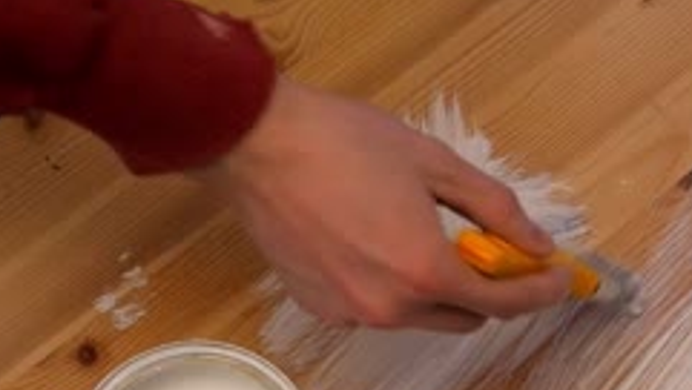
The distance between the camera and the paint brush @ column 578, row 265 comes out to 100.1cm.
